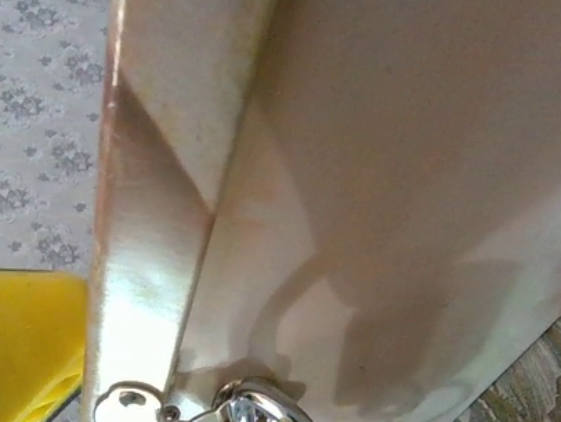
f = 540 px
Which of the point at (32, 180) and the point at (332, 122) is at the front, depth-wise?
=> the point at (332, 122)
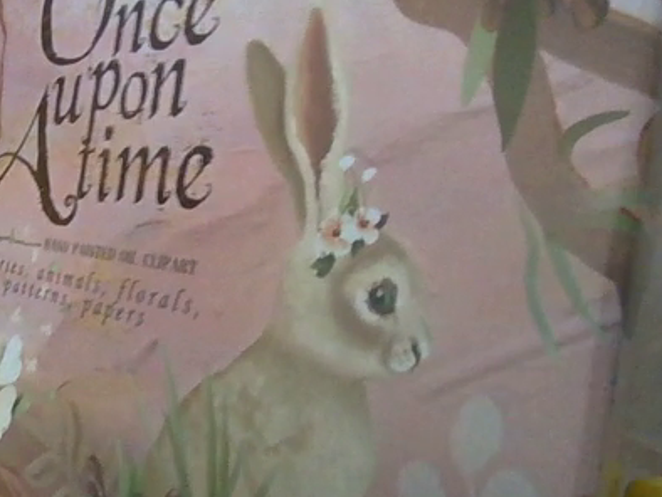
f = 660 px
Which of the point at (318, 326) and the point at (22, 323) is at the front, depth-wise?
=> the point at (318, 326)
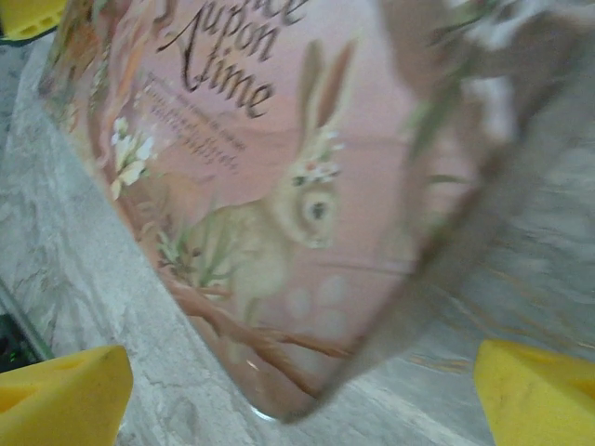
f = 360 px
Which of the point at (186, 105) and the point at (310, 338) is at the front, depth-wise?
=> the point at (310, 338)
